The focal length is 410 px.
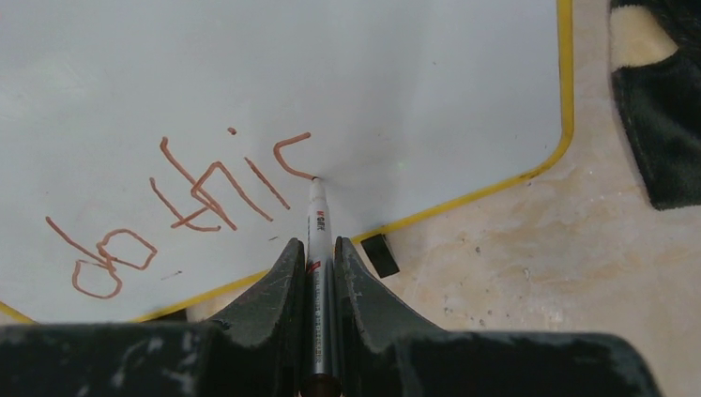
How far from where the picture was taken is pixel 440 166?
0.727 feet

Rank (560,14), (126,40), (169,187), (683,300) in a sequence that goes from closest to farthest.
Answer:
(126,40) → (560,14) → (169,187) → (683,300)

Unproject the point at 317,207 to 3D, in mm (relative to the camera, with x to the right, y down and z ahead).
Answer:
(-15, 4, 178)

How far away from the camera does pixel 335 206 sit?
22.8 cm

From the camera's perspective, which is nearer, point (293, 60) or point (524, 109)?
point (293, 60)

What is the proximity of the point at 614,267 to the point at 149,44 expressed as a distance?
10.42 inches

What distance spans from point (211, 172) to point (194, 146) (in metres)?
0.016

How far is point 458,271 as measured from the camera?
254 mm

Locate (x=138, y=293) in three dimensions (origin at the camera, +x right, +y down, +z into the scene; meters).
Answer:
(-0.134, 0.060, 0.251)

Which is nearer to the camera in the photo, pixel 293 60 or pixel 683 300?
pixel 293 60

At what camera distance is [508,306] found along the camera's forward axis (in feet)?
0.799

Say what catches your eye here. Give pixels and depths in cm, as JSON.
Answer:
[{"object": "whiteboard", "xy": [405, 75], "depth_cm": 18.5}]

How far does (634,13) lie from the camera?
0.256 metres

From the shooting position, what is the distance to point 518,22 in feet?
0.580

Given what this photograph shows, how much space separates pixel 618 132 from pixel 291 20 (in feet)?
0.692

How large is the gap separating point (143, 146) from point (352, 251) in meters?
0.122

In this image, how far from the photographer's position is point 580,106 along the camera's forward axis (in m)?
0.260

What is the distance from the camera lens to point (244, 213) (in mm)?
223
